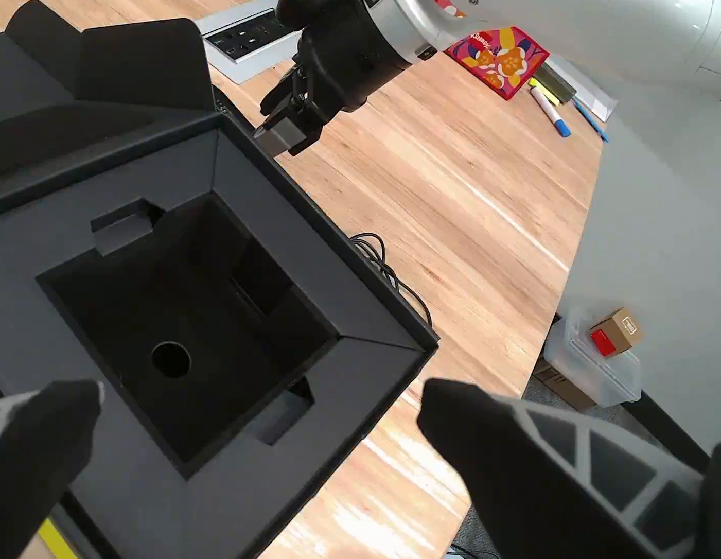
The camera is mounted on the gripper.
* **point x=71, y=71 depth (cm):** 42
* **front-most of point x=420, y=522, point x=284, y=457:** point x=284, y=457
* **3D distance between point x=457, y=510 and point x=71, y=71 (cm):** 54
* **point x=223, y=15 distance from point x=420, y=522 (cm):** 67
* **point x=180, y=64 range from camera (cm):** 33
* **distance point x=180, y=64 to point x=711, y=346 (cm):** 185
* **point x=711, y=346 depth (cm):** 163
